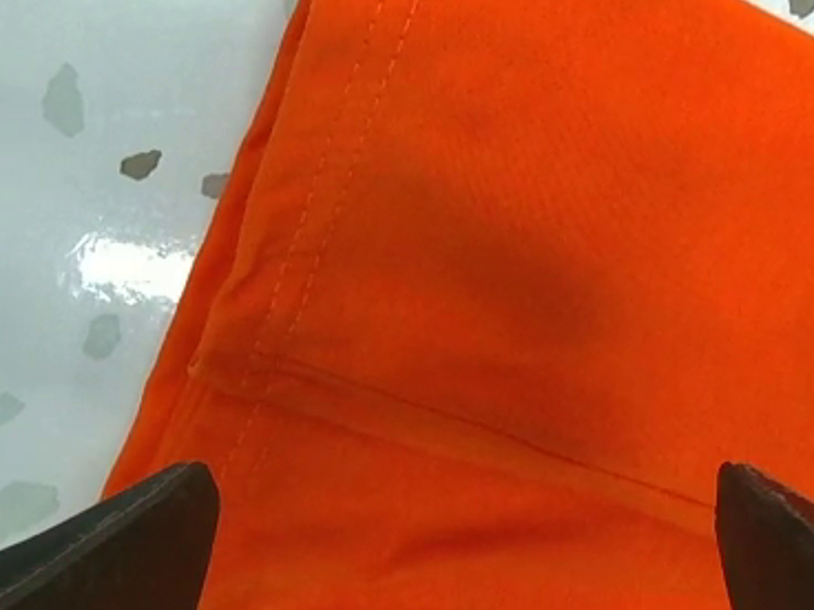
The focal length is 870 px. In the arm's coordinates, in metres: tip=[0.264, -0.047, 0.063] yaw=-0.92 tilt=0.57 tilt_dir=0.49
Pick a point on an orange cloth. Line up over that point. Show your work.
Orange cloth: pixel (576, 237)
Where the gripper would land: (448, 391)
Offset right in the image ≈ 0.027 m
Offset up in the image ≈ 0.034 m
Image right, in the arm's axes = (cos(yaw), sin(yaw)) = (cos(-0.92), sin(-0.92)) = (0.606, -0.796)
Image up, in the arm's axes = (-sin(yaw), cos(yaw)) = (0.796, 0.606)
Move = offset right * image right + offset up * image up = 0.027 * (0.606, -0.796) + 0.034 * (0.796, 0.606) = (0.043, -0.001) m
Target = tip + move = (0.264, -0.047) + (0.043, -0.001) = (0.307, -0.048) m
Length of the move = sqrt(0.043^2 + (-0.001)^2) = 0.043 m
Lined up before the move (within 0.02 m)? 0.043 >= 0.02, so no
